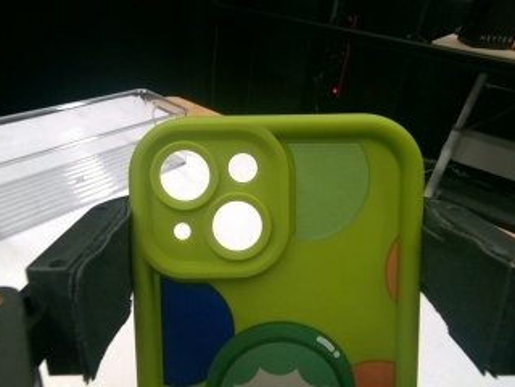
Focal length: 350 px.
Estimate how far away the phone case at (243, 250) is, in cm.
8.6
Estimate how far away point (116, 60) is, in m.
1.166
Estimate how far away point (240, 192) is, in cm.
8.5
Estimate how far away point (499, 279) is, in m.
0.063
